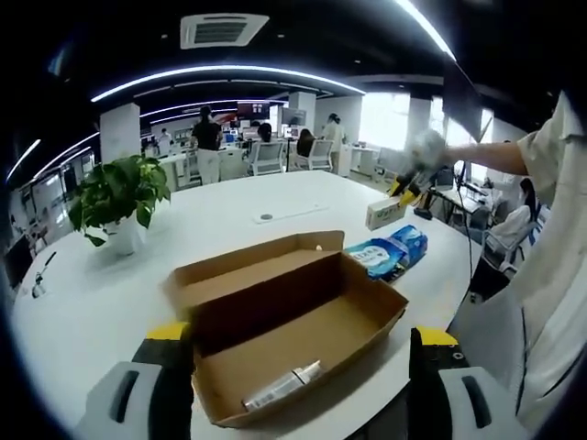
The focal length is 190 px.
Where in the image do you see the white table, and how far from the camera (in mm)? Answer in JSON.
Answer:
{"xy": [229, 211], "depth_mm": 680}

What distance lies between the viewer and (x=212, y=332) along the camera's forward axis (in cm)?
24.4

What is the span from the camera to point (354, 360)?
22.9cm

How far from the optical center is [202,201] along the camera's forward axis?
30.23 inches

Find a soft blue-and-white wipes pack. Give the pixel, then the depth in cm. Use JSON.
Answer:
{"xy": [390, 252], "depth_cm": 42.5}

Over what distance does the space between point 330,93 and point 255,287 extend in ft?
21.20

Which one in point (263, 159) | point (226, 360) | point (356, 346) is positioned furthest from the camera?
point (263, 159)

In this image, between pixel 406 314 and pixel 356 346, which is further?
pixel 406 314

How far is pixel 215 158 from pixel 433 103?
469.7 centimetres

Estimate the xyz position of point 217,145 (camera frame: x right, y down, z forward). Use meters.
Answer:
(-1.235, -1.366, 2.383)

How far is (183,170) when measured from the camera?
264.4 cm

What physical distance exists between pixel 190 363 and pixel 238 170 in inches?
124.67

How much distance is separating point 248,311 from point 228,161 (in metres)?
2.97

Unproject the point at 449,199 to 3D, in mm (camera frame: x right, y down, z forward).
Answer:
(727, -196, 738)

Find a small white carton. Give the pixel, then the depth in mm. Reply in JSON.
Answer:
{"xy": [383, 213], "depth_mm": 416}

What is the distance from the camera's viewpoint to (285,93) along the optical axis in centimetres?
495.8

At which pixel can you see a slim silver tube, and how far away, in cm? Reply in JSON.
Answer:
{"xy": [280, 387], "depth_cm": 18.7}

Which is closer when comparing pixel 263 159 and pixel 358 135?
pixel 263 159

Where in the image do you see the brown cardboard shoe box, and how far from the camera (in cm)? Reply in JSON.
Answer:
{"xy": [293, 331], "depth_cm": 29.3}

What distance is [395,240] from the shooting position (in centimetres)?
46.9

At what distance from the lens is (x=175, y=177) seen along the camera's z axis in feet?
8.35

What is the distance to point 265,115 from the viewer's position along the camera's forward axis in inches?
109.71
